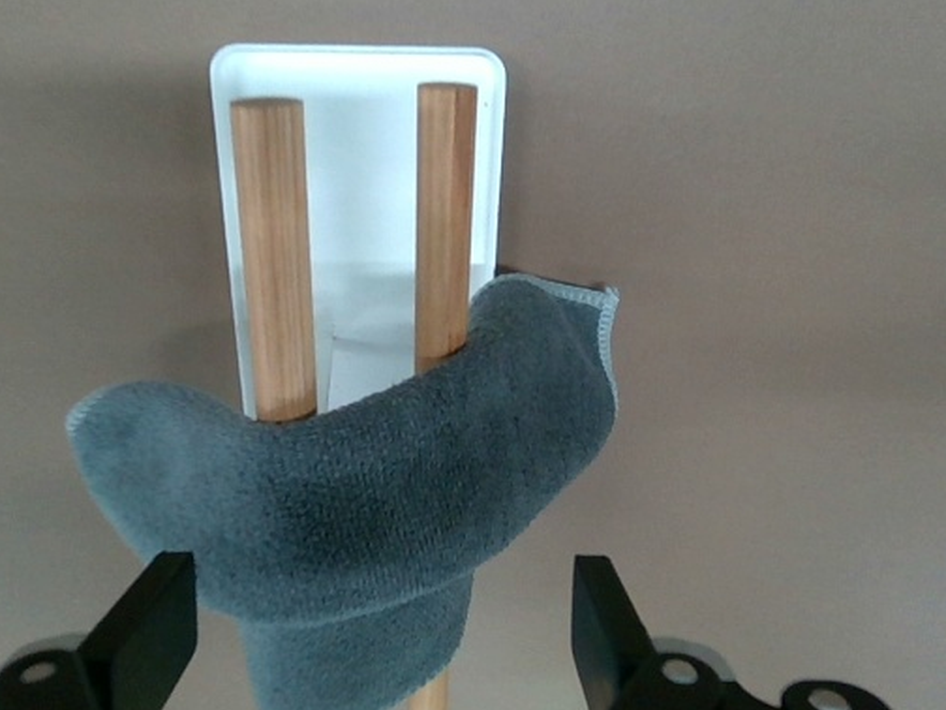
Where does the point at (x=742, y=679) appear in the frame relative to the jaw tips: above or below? In the frame, the point at (x=742, y=679) is below the jaw tips.
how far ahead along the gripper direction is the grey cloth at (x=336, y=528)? To be level with the grey cloth, the gripper must still advance 1.0 cm.
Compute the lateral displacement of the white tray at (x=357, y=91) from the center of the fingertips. The arm's lateral step to align the jaws with the white tray is 1.7 cm left.
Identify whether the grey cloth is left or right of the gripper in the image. To center on the grey cloth, the arm must translate left.
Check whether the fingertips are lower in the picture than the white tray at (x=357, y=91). Yes.
